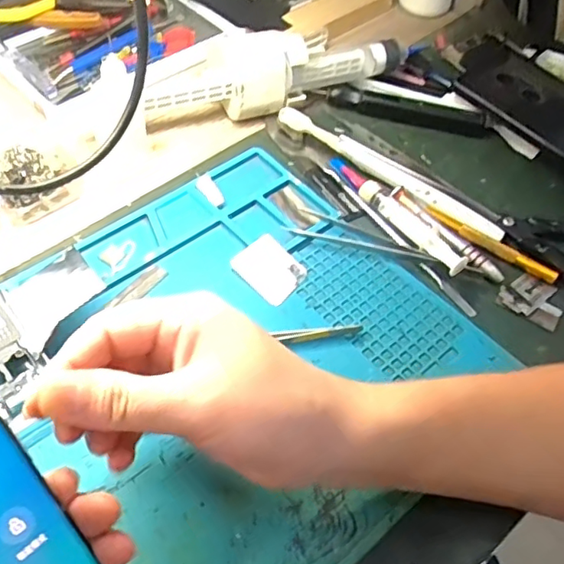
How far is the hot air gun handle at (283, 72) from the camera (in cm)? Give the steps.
Edges: (146, 79), (404, 60)
Physical span ~ 20.3 cm
Span in pixels = sqrt((404 - 146)**2 + (79 - 60)**2) = 259 px
Focal length ~ 580 px
Distance = focal length * physical span / span in pixels = 580 * 20.3 / 259 = 45.5 cm
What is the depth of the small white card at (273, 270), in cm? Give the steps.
Edges: (244, 248), (292, 293)
Physical span ~ 4.2 cm
Span in pixels = sqrt((292 - 244)**2 + (293 - 248)**2) = 66 px
Distance = focal length * physical span / span in pixels = 580 * 4.2 / 66 = 36.9 cm
